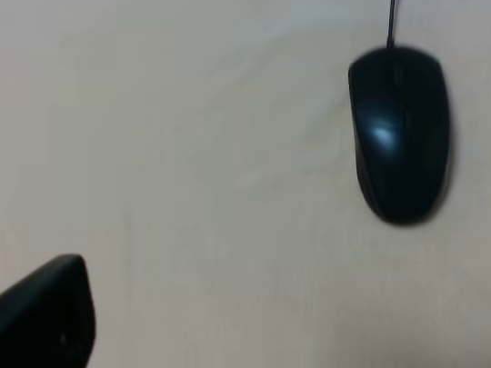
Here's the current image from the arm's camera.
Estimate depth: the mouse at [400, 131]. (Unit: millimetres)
Approximately 324 millimetres.
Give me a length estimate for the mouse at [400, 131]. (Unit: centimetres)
Best guess, 11.0 centimetres.
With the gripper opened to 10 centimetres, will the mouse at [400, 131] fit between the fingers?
Yes
